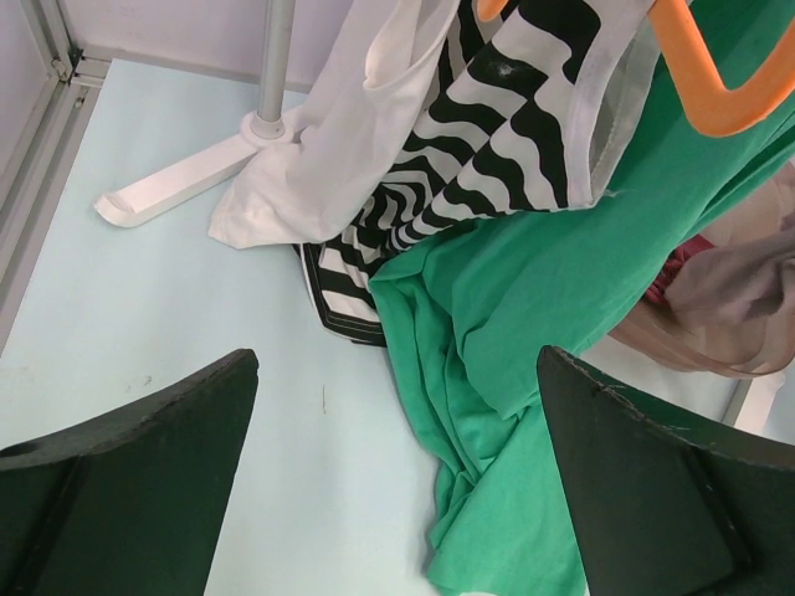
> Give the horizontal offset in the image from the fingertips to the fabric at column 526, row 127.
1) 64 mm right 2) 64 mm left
1) 64 mm right
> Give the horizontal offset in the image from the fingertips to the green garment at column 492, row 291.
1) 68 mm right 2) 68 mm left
1) 68 mm right
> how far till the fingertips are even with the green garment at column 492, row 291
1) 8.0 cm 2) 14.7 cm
2) 14.7 cm
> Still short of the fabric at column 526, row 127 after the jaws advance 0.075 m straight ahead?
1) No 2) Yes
2) Yes
